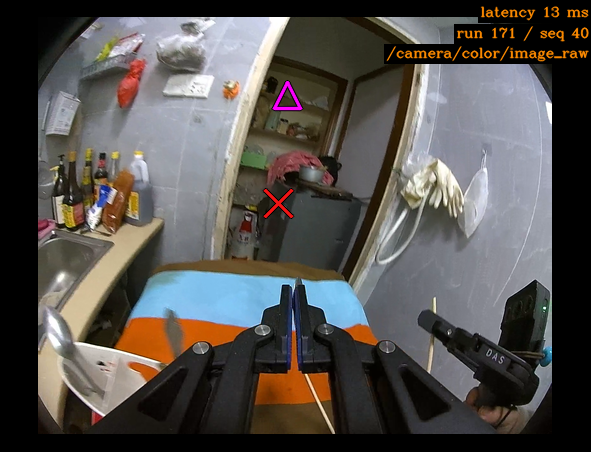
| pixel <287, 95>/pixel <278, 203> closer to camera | Pixel <278, 203> |
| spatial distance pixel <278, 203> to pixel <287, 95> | 123 cm |
